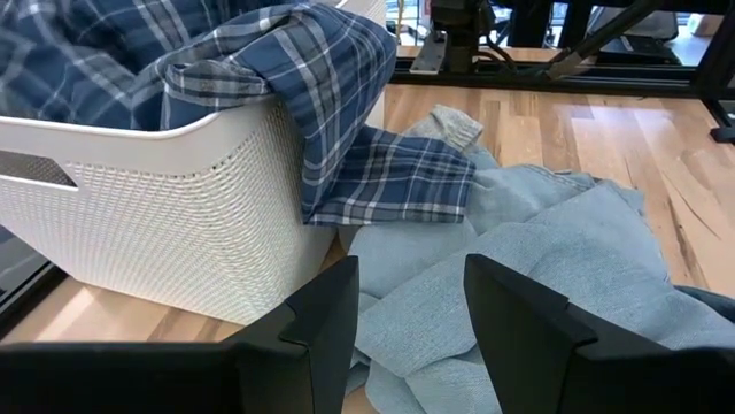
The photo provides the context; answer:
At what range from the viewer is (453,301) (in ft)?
0.775

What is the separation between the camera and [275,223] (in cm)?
27.3

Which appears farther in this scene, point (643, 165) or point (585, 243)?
point (643, 165)

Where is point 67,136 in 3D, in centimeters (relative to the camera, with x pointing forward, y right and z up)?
(20.2, -16.6, 4.0)

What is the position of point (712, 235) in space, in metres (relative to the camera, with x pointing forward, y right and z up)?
(0.385, 0.358, -0.026)

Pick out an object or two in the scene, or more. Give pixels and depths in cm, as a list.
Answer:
- blue-grey garment [551,265]: 24.3 cm

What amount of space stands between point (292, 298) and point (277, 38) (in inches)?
5.67

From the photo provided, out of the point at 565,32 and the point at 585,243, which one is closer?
the point at 585,243

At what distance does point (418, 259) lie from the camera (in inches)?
10.53

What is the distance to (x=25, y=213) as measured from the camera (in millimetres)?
301

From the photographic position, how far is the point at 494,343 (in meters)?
0.084

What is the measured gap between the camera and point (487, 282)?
8.7 centimetres

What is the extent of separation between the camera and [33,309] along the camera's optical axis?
1.270 feet

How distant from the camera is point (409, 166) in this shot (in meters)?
0.303

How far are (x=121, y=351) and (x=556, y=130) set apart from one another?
606mm

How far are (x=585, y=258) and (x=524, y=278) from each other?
195 mm

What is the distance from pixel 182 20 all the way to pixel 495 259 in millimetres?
324

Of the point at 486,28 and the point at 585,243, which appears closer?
the point at 585,243
